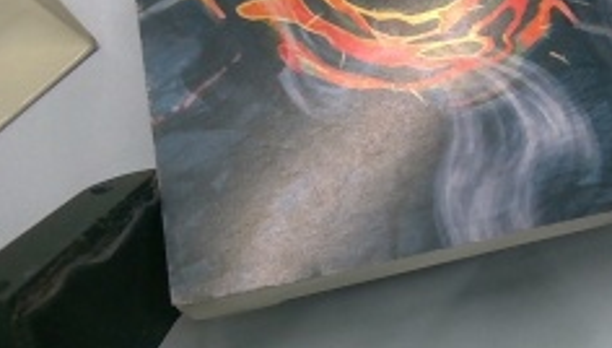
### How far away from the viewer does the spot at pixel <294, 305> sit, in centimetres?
Roughly 10.9 centimetres

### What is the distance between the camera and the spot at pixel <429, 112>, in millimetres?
Roughly 87 millimetres

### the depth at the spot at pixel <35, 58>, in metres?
Roughly 0.134 metres

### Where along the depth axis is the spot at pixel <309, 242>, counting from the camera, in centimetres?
Roughly 8.2 centimetres

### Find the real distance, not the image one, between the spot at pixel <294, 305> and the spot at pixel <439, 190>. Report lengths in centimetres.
Roughly 4.1 centimetres

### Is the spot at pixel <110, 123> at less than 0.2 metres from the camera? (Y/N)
Y

